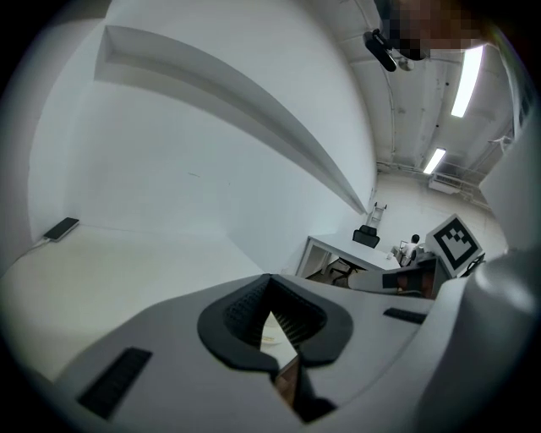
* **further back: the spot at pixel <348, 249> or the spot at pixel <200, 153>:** The spot at pixel <348, 249>
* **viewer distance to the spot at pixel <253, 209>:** 29.6 inches
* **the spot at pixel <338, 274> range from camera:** 83.3 inches
